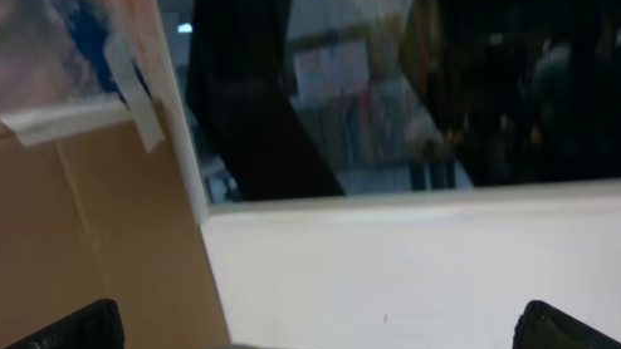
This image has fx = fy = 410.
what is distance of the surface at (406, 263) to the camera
roughly 65.8 centimetres

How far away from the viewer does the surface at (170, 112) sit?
roughly 76.0 centimetres

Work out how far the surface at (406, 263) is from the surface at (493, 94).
roughly 28.9 centimetres

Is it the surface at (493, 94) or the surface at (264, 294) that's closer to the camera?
the surface at (493, 94)

